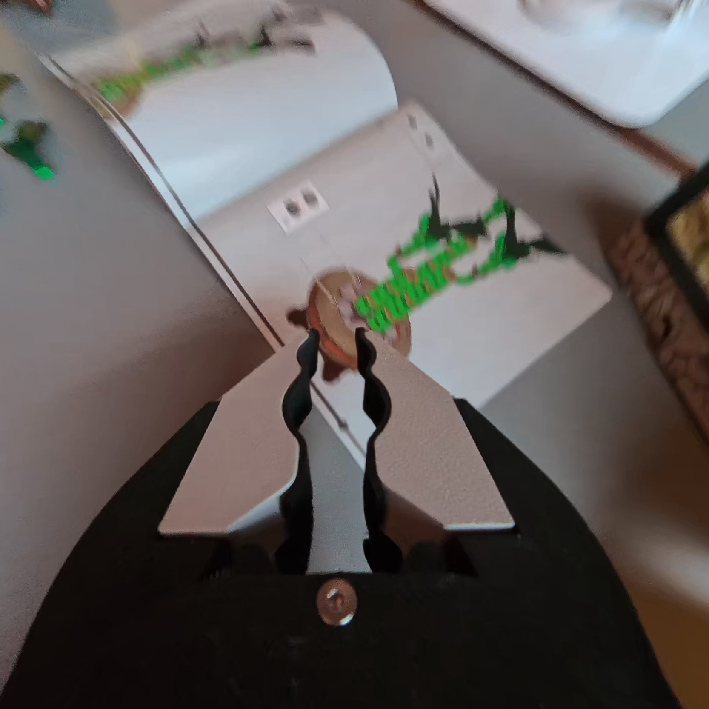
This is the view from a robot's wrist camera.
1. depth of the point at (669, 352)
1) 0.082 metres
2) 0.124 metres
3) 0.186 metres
3
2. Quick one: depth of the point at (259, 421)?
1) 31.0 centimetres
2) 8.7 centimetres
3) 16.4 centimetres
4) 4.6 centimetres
2
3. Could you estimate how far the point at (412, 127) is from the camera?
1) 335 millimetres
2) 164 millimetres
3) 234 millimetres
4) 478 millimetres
3
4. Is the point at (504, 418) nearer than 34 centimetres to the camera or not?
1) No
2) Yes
2
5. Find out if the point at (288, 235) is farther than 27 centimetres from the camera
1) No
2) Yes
1
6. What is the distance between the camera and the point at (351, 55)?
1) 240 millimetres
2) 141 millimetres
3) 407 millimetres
1
